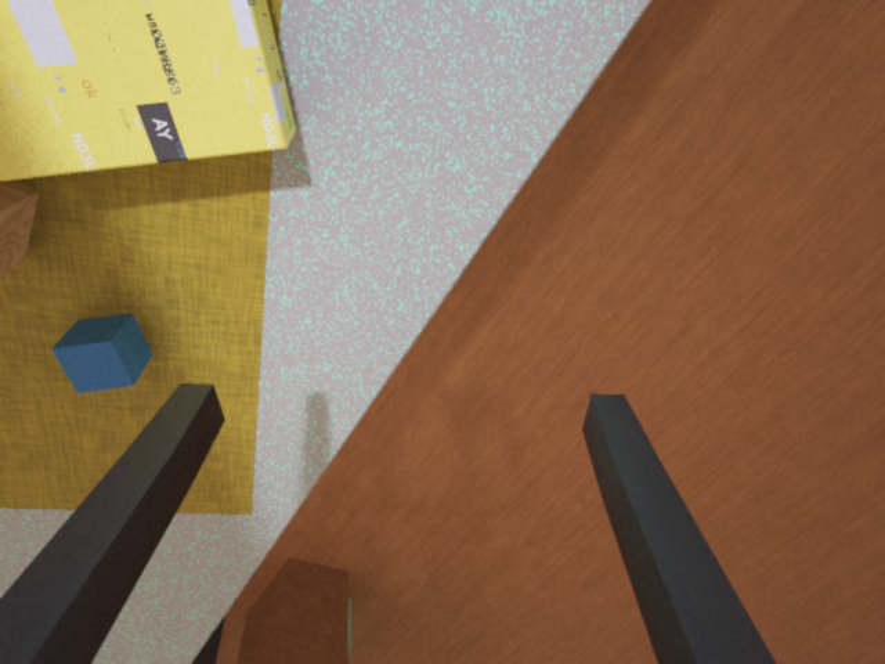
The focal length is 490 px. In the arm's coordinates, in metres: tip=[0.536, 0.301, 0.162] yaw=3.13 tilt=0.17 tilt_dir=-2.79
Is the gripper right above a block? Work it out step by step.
Block: pixel (103, 353)
Where the gripper would land: (382, 237)
Offset right in the image: about -0.123 m
Offset up in the image: about -0.038 m
Image right, in the arm's axes = (cos(yaw), sin(yaw)) = (cos(3.13), sin(3.13)) = (-1.000, 0.012)
Image up, in the arm's axes = (-sin(yaw), cos(yaw)) = (-0.012, -1.000)
Move = offset right * image right + offset up * image up = -0.123 * (-1.000, 0.012) + (-0.038) * (-0.012, -1.000) = (0.123, 0.037) m
New position = tip + move = (0.536, 0.301) + (0.123, 0.037) = (0.659, 0.338) m
Length of the move = sqrt(0.123^2 + 0.037^2) = 0.128 m
Lined up (within 0.02 m)? 0.128 >= 0.02, so no
